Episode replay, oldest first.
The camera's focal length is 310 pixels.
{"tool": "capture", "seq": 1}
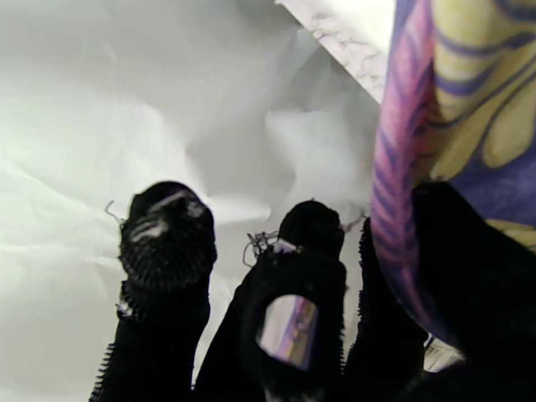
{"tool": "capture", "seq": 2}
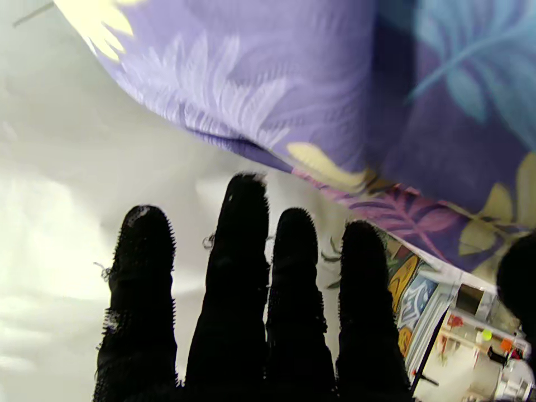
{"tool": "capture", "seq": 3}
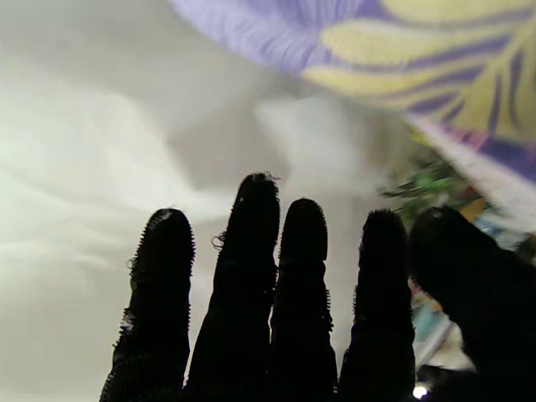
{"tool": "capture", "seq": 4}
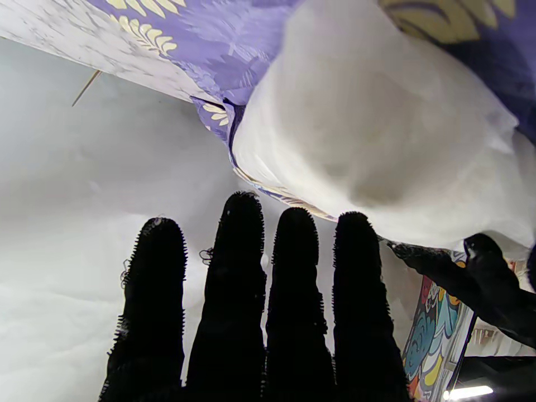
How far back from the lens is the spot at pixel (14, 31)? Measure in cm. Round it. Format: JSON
{"result_cm": 39}
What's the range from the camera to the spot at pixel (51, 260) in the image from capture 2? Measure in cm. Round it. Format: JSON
{"result_cm": 53}
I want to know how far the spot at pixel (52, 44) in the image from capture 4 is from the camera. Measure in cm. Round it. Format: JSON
{"result_cm": 40}
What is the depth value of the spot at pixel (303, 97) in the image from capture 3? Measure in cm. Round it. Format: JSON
{"result_cm": 70}
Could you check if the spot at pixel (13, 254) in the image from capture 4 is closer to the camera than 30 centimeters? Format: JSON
{"result": false}
